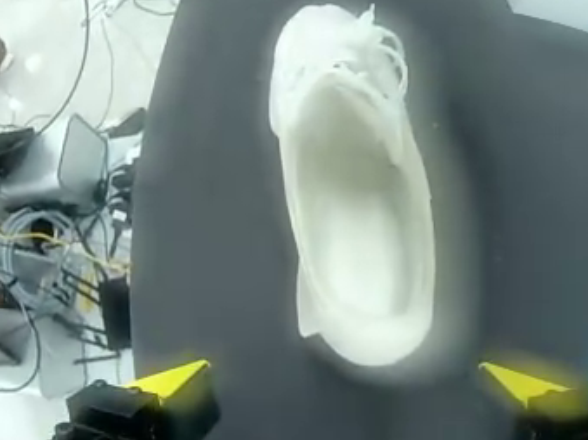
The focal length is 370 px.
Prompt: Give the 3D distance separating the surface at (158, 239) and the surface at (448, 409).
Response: About 27.1 cm.

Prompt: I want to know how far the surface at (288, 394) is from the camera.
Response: I'd estimate 25.4 cm.

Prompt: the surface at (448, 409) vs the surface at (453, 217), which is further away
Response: the surface at (453, 217)

